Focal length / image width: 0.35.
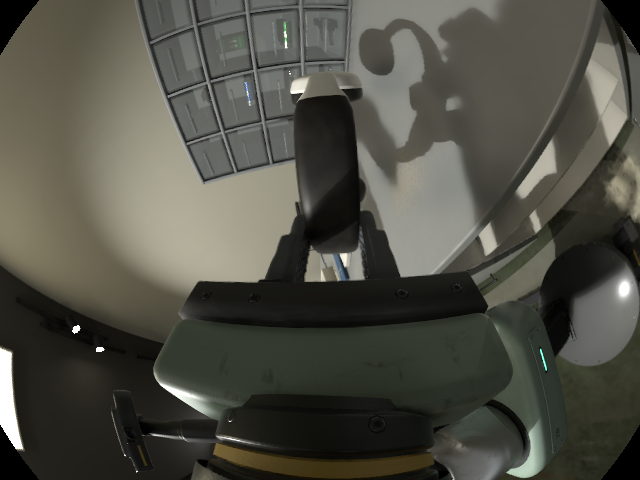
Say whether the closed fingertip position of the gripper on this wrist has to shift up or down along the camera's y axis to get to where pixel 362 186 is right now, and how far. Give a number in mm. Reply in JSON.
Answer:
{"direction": "up", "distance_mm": 51}

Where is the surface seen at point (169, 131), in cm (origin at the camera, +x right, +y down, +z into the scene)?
(-38.5, -27.7, 43.1)

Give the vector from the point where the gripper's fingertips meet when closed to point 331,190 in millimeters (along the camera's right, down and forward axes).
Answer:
(-4, -15, -47)

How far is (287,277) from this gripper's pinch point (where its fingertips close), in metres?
0.072

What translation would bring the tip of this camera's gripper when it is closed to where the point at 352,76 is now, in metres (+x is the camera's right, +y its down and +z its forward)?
(0.019, -0.138, 0.001)

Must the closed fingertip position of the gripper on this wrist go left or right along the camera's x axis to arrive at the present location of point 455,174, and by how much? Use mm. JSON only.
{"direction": "right", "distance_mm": 109}

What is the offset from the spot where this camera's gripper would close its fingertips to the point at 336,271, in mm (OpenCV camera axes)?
(51, 130, 663)

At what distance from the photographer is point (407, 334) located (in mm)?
54

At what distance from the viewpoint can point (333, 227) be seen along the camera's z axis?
13.2 cm

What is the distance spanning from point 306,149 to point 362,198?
0.488 feet

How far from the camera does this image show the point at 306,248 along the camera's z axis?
13.9 centimetres

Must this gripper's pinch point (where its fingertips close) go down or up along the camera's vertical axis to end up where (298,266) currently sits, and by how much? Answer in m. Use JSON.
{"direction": "down", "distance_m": 0.025}

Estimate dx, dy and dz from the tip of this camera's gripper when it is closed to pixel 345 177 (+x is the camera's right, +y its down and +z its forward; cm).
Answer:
(0.3, -2.1, -5.0)

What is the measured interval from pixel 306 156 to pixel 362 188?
0.150 meters

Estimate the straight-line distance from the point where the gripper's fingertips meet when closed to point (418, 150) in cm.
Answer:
13.2

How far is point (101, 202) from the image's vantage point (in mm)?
483

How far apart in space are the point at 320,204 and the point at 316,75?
0.094 meters

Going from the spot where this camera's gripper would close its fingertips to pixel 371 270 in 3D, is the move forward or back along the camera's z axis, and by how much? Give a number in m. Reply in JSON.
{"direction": "back", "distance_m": 0.063}

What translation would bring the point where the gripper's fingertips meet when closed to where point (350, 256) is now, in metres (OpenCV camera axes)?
(0.068, 0.054, 0.408)

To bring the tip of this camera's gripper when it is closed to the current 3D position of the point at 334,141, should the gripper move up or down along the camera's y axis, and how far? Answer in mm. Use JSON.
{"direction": "up", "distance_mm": 40}
